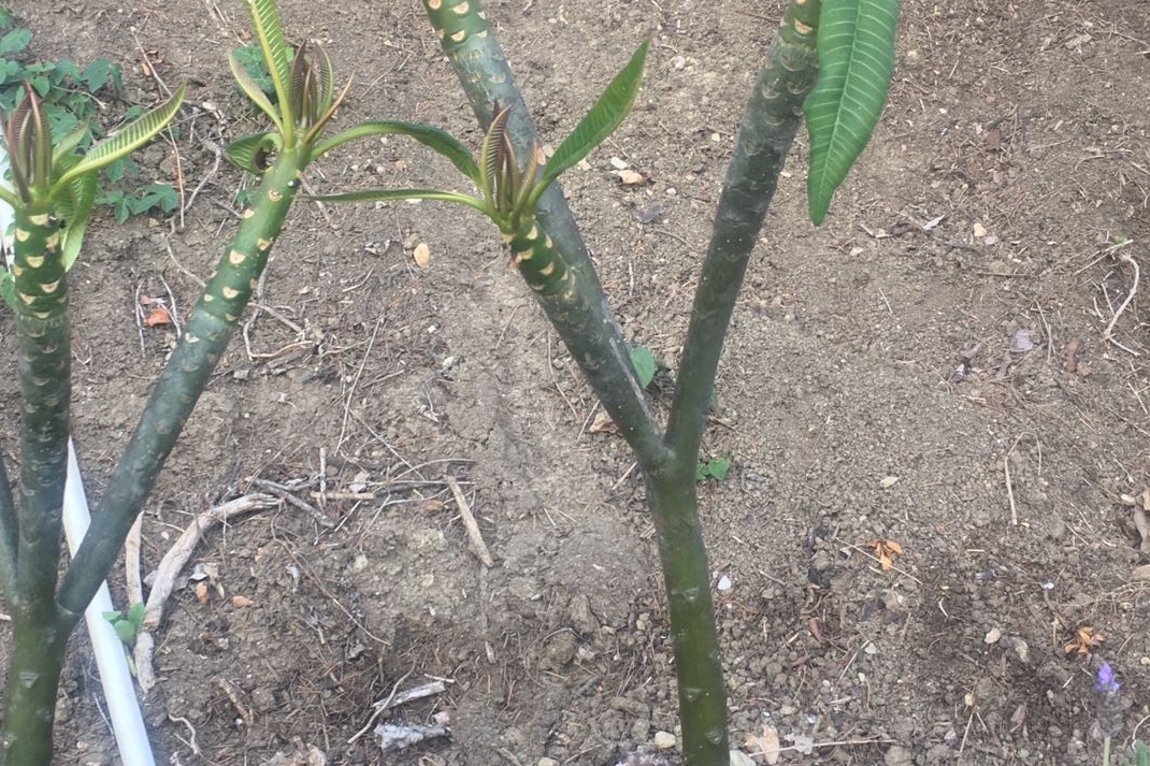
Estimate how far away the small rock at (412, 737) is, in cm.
253.7
